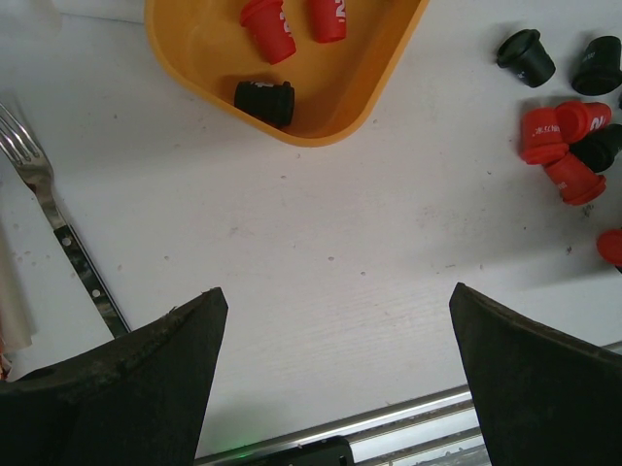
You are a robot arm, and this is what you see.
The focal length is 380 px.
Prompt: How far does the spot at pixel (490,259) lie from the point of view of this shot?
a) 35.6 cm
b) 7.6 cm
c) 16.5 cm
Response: a

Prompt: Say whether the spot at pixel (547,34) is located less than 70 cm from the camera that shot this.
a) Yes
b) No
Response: a

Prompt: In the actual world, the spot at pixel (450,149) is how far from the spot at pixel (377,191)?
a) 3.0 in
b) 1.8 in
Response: a

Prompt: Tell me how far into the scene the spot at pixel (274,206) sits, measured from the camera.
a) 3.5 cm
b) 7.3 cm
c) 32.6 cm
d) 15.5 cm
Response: c

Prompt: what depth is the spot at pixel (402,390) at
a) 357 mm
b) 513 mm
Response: a

